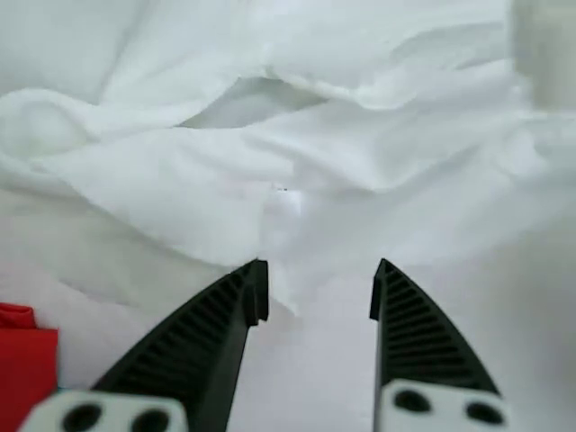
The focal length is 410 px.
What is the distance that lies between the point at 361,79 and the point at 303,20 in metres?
0.03

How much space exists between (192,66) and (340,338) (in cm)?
14.0

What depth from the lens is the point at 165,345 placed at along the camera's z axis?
0.09 metres

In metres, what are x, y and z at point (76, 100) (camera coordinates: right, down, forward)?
(-0.077, -0.042, 0.150)

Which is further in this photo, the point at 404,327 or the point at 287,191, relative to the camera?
the point at 287,191

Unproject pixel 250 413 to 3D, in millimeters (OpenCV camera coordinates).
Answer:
(-20, 107, 221)

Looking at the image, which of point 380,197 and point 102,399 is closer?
point 102,399

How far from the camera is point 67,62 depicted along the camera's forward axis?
0.476 feet

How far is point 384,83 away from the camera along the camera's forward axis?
15.0 cm

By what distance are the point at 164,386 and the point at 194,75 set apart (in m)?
0.11

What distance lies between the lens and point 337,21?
0.14 meters

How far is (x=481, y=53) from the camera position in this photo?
0.15 m

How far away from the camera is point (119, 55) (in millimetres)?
145

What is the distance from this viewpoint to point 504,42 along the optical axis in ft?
0.48

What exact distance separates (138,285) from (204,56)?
104 mm

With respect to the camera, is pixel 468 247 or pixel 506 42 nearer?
pixel 506 42

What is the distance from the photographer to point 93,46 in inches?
5.64
